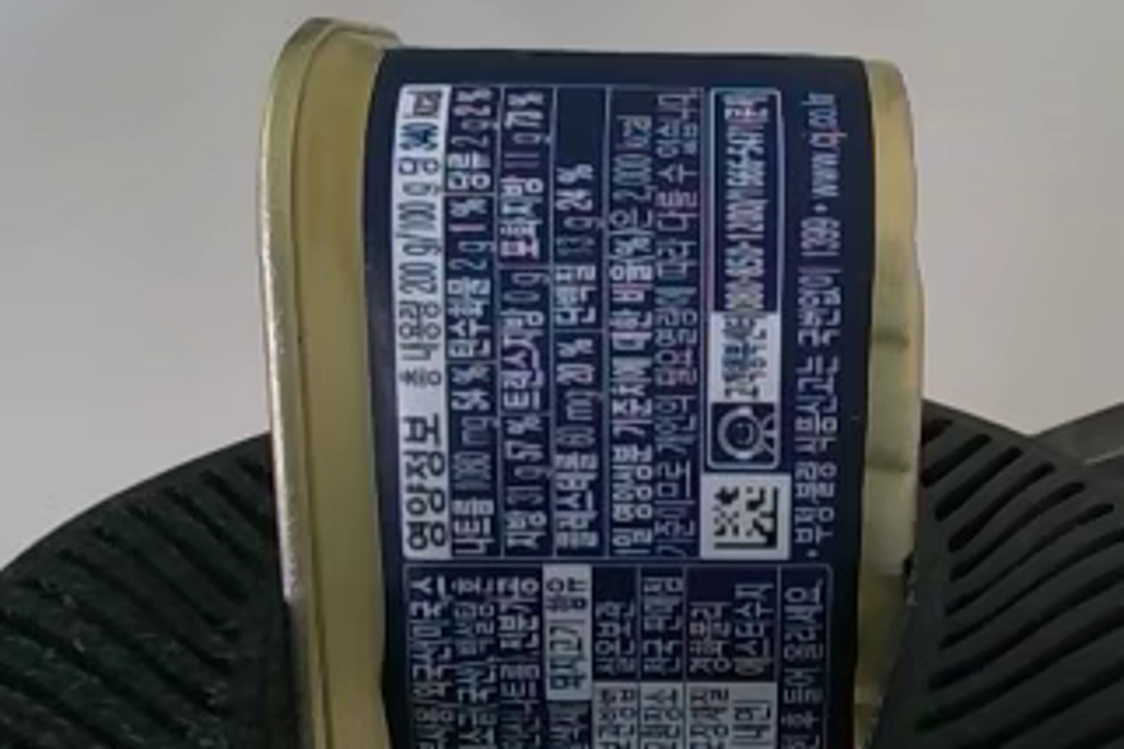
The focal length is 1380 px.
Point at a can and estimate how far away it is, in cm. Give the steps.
Position in the image: (625, 610)
Edges: (285, 554), (912, 554)
Span in pixels = 912 − 285 = 627 px
True span ≈ 4.5 cm
Depth = focal length × true span ÷ span in pixels = 1380 × 4.5 ÷ 627 = 9.9 cm
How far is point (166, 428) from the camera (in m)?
0.352
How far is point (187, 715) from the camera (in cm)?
8.4
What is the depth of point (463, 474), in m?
0.098
